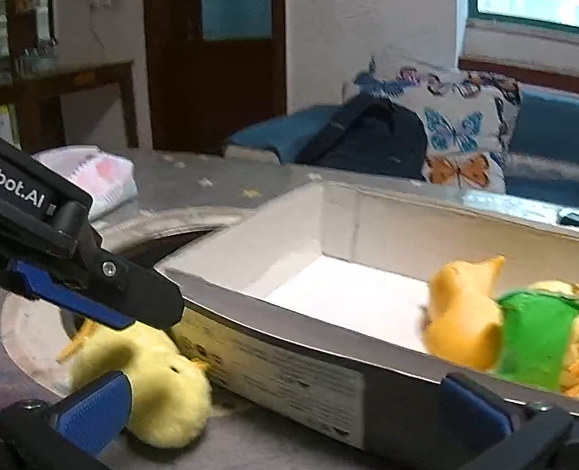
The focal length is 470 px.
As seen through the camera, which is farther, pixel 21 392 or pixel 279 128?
pixel 279 128

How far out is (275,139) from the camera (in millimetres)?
1432

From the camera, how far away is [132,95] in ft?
8.26

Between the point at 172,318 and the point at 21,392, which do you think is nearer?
the point at 172,318

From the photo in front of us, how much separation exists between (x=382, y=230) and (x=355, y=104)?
1.16 m

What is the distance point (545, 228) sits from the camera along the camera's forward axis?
11.93 inches

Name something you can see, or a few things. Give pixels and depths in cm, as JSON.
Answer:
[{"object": "white cardboard box", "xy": [285, 374], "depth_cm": 21.1}]

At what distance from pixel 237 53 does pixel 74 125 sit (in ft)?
3.85

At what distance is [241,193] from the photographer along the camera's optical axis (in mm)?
590

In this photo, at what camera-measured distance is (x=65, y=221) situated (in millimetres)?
126

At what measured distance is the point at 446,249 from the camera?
349 millimetres

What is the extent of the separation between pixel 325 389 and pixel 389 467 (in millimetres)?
56

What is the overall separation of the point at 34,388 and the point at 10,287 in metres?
0.11

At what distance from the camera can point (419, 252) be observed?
36.3cm

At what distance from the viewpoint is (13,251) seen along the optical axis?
135mm

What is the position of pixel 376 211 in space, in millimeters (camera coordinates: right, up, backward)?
(69, 19, -374)

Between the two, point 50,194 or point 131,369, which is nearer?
point 50,194

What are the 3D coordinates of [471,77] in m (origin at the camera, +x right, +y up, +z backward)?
(0.664, 0.582, -1.581)
